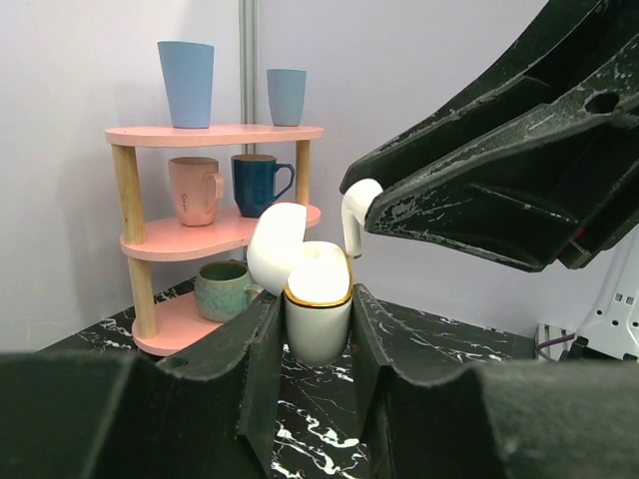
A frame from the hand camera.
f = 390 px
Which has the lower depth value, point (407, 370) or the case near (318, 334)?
point (407, 370)
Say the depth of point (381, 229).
about 13.2 cm
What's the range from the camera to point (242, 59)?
about 93.3 cm
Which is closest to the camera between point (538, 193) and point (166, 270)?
point (538, 193)
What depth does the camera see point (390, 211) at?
about 12.8 cm
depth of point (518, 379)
about 3.3 cm
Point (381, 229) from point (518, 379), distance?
about 10.0 cm
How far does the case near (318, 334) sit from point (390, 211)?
about 4.6 cm
